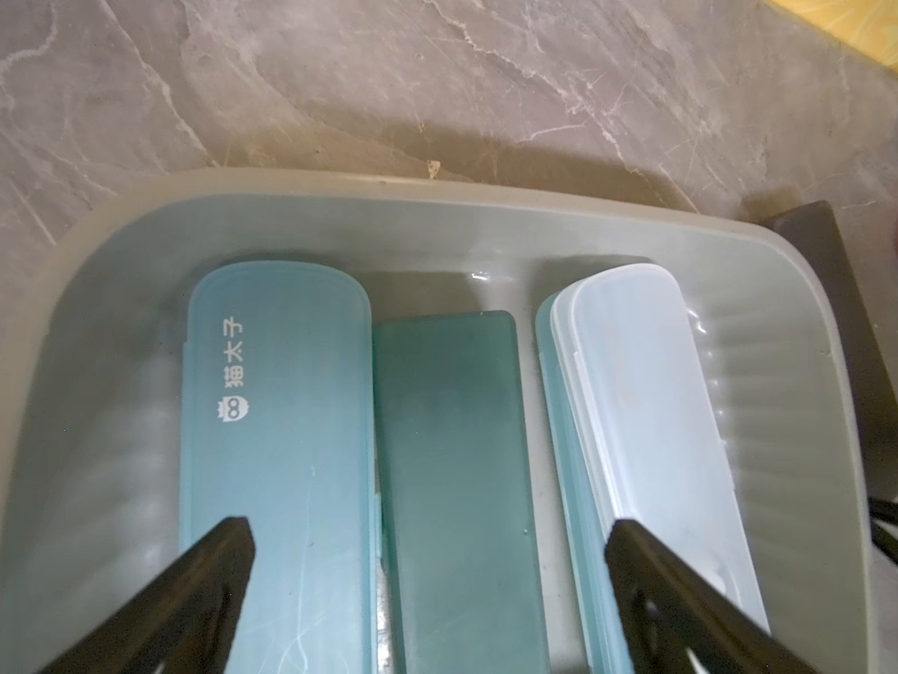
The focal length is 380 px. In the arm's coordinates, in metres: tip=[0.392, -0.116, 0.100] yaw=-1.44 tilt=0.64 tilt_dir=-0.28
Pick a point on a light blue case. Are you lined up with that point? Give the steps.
Light blue case: at (279, 417)
Where the gripper would land if it went straight down: (375, 470)
Gap right in the image: about -0.040 m
Gap up in the image: about 0.023 m
Image right, in the arm's axes = (cos(yaw), sin(yaw)) = (cos(-1.44), sin(-1.44)) = (0.130, -0.991)
Image up, in the arm's axes = (-sin(yaw), cos(yaw)) = (0.991, 0.130)
Move = gap right * image right + gap up * image up = -0.040 * (0.130, -0.991) + 0.023 * (0.991, 0.130) = (0.018, 0.043) m
Target = tip + move = (0.392, -0.116) + (0.018, 0.043) = (0.410, -0.073) m
Length of the move = sqrt(0.018^2 + 0.043^2) = 0.047 m
Lined up (within 0.02 m)? 0.047 >= 0.02, so no
